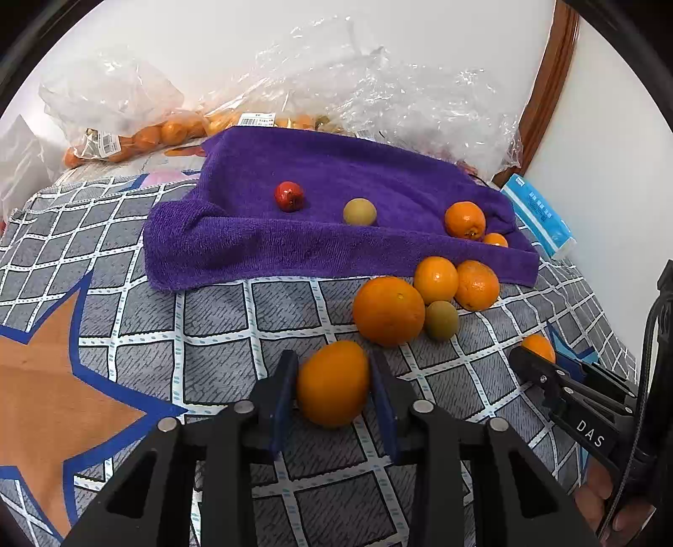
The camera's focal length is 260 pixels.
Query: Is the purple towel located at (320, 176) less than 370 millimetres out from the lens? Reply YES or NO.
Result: YES.
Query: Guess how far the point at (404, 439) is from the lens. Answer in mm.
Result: 67 millimetres.
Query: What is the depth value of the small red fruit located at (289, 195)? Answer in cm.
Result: 18.7 centimetres.
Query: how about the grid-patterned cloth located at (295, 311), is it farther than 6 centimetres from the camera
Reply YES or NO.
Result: YES.
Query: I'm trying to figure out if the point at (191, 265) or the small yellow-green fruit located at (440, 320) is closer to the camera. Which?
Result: The point at (191, 265).
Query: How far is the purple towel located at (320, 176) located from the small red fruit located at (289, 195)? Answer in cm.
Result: 8.7 centimetres.
